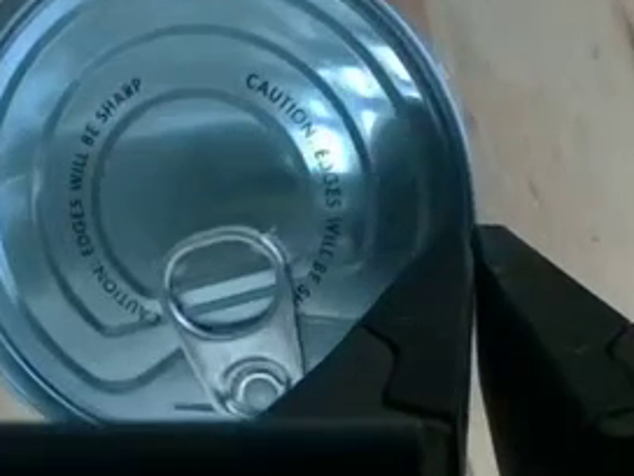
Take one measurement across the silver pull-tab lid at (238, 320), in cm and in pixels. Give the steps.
Real span ≈ 1.8 cm
Edges: (182, 339), (293, 302)
Span in pixels = √((293 - 182)² + (339 - 302)²) = 117 px
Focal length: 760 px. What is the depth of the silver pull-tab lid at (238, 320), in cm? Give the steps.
Depth = focal length · real span / span in pixels = 760 · 1.8 / 117 = 11.7 cm
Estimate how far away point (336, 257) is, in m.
0.123
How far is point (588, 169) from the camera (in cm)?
13.9
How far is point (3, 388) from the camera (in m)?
0.156
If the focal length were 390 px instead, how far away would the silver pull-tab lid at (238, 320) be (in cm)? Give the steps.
Depth = focal length · real span / span in pixels = 390 · 1.8 / 117 = 6.0 cm
